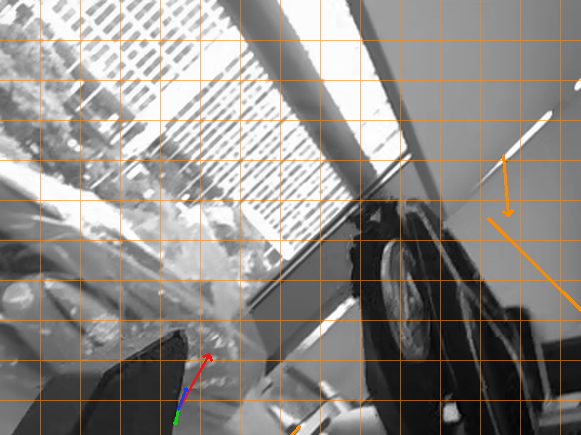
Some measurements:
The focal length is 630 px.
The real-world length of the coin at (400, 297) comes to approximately 27 mm.
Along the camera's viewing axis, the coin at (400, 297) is 128 mm out.
